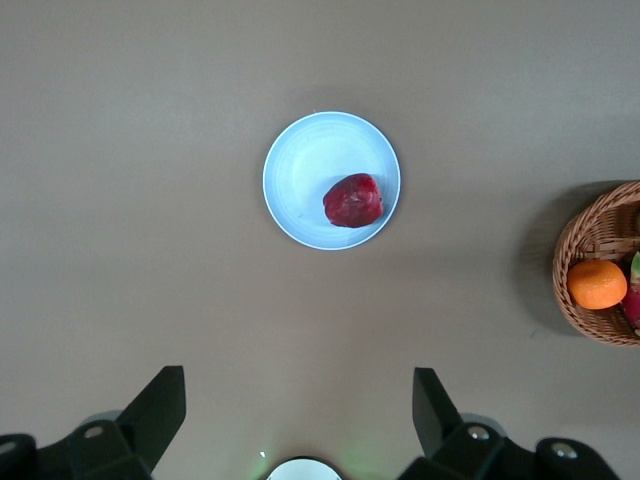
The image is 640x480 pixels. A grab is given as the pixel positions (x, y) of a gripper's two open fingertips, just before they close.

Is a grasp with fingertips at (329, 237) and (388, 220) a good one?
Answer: No

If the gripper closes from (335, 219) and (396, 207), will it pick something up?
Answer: No

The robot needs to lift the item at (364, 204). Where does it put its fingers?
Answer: [[321, 210], [382, 193]]

